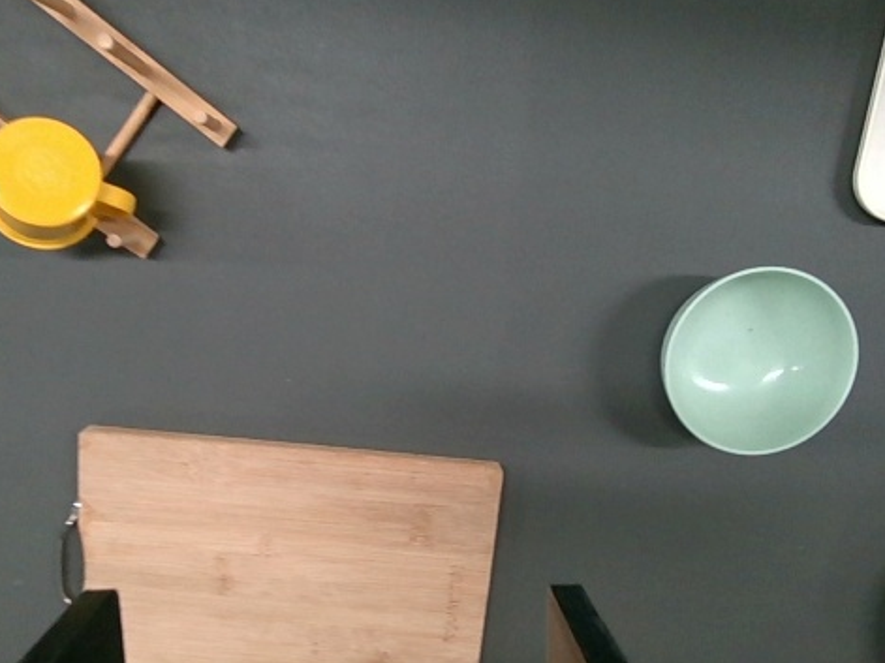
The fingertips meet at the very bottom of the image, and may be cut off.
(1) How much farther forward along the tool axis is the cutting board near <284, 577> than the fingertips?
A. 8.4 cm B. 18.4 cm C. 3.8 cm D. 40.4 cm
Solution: D
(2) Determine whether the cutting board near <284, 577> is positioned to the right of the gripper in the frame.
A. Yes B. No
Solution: B
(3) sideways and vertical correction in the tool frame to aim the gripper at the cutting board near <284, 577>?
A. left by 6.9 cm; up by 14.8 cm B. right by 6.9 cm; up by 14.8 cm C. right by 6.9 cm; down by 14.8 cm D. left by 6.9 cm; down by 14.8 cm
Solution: D
